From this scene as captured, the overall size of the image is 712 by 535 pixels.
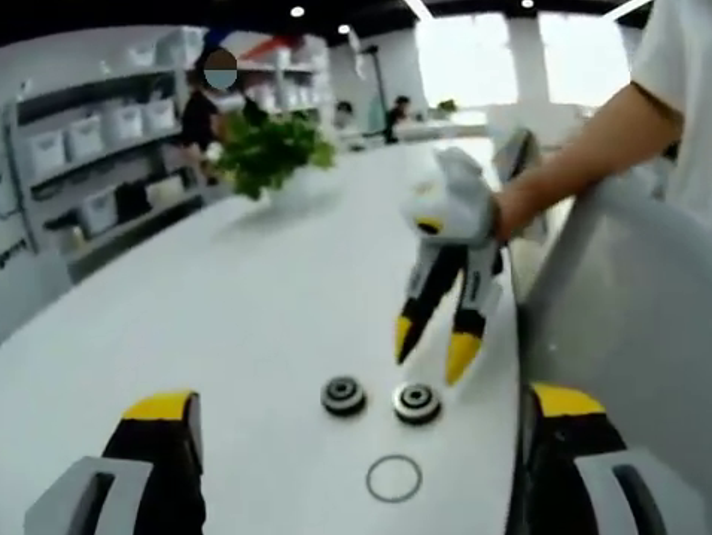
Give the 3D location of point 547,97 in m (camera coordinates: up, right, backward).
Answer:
(2.668, 3.098, -3.874)

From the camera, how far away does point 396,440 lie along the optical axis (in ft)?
0.811

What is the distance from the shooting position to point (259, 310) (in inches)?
18.66

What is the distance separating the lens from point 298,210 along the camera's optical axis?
933 mm

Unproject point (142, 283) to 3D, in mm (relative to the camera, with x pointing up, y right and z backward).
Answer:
(-49, -528, -657)

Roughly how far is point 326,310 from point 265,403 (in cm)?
17.2

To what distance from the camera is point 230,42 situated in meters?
2.865

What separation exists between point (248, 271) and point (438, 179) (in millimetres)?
462

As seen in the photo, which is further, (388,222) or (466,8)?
(466,8)

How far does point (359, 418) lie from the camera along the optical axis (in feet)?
0.910

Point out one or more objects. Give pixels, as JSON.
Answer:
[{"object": "loose black rubber ring", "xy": [392, 479]}]

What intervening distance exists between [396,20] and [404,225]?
18.060 feet

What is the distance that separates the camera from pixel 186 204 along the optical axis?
104.13 inches

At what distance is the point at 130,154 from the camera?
211.3cm

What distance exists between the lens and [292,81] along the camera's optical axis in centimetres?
356.7

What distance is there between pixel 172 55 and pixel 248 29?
1.752 meters

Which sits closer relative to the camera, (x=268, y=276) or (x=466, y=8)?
(x=268, y=276)

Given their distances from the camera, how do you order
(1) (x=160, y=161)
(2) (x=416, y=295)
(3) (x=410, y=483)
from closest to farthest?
(3) (x=410, y=483) → (2) (x=416, y=295) → (1) (x=160, y=161)
